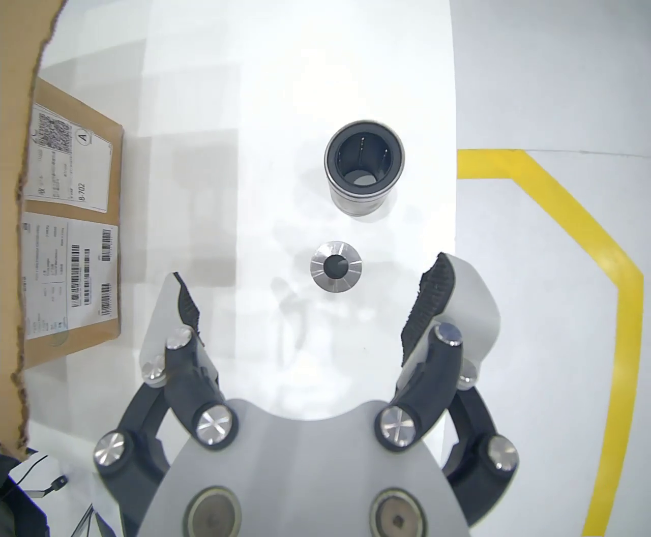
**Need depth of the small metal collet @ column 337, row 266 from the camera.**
17.7 cm

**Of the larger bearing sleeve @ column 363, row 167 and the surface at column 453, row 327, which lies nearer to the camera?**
the surface at column 453, row 327

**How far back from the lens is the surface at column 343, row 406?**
22.5 cm

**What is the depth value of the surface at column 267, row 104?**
23.6 cm

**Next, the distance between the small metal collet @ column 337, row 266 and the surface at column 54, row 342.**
24.7 cm

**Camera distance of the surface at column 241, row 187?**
24.1 cm

